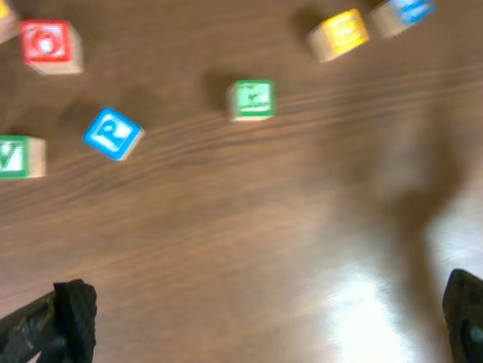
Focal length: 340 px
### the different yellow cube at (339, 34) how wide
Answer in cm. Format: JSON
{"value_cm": 3.2}

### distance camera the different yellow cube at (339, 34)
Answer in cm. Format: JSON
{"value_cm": 29.3}

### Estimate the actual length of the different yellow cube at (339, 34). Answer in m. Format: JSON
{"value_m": 0.049}

